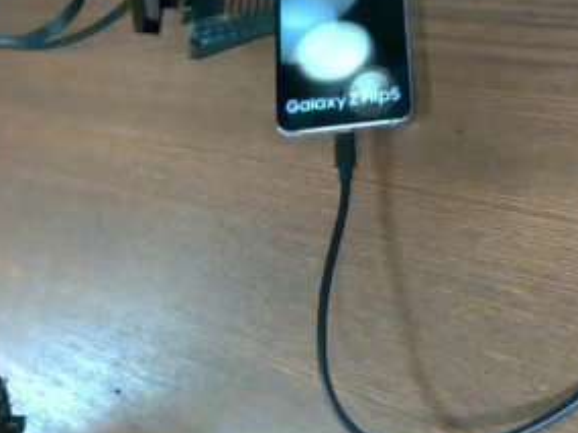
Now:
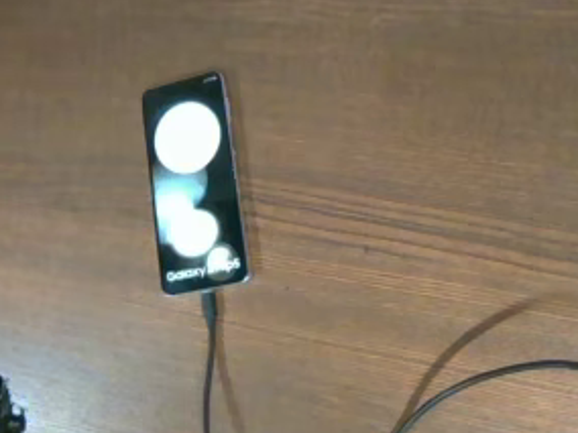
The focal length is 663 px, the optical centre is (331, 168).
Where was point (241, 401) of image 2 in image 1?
[379, 290]
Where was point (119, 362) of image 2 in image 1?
[226, 235]
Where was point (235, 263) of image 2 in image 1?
[392, 94]
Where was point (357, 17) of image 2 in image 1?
out of view
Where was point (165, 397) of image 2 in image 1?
[279, 281]
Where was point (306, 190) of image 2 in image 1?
out of view
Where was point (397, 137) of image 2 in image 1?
out of view
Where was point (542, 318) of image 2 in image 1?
out of view
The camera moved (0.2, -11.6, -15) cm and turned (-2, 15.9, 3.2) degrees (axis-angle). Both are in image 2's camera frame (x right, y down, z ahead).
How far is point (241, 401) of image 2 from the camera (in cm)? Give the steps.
In image 1: (379, 290)
Lens distortion: small
Corrected for the turn = (379, 290) rotated by (2, -15.9, -3.2) degrees = (200, 270)
Disparity in y = 270 - 401 = -131 px
Pixels from centre = 270 - 168 = 102 px
Depth = (focal length × move down - pixels from centre × move ahead) / disparity = (663 × (-11.6) - 102 × (-15)) / (-131) = (-7690.8 - (-1530)) / (-131) = -6160.8 / (-131) = 47.0 cm
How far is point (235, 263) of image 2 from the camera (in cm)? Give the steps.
In image 1: (392, 94)
Lens distortion: small
Corrected for the turn = (392, 94) rotated by (2, -15.9, -3.2) degrees = (201, 71)
Disparity in y = 71 - 263 = -192 px
Pixels from centre = 71 - 168 = -97 px
Depth = (focal length × move down - pixels from centre × move ahead) / disparity = (663 × (-11.6) - (-97) × (-15)) / (-192) = (-7690.8 - 1455) / (-192) = -9145.8 / (-192) = 47.6 cm
